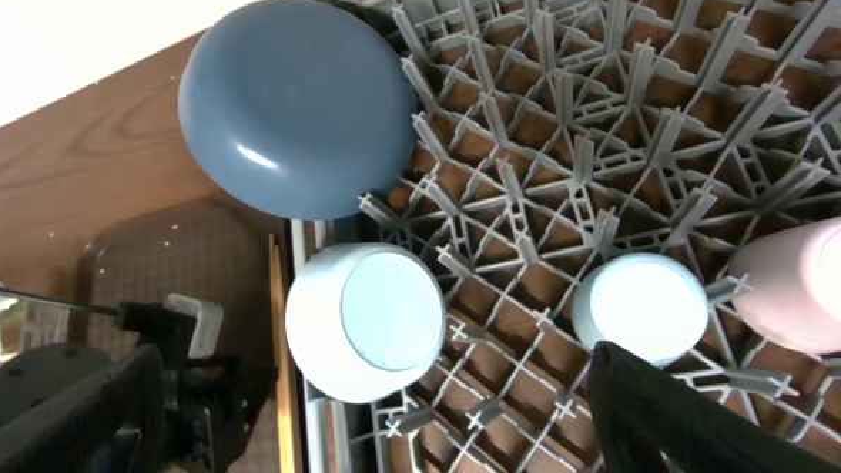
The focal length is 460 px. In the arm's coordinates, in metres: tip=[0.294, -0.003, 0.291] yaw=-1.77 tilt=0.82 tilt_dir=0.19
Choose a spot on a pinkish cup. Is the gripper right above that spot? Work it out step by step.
Pinkish cup: at (788, 308)
Going straight down, the gripper lands at: (525, 372)
Error right in the picture ≈ 0.145 m
Error up in the picture ≈ 0.034 m
Picture right, in the arm's axes = (cos(yaw), sin(yaw)) = (cos(-1.77), sin(-1.77)) = (-0.198, -0.980)
Picture up, in the arm's axes = (-sin(yaw), cos(yaw)) = (0.980, -0.198)
Move = error right × picture right + error up × picture up = 0.145 × (-0.198, -0.980) + 0.034 × (0.980, -0.198) = (0.005, -0.149) m
Goal = tip + move = (0.294, -0.003) + (0.005, -0.149) = (0.299, -0.152) m
Distance to move = √(0.005² + (-0.149)²) = 0.149 m
Lined up (within 0.02 m)? 0.149 ≥ 0.02, so no
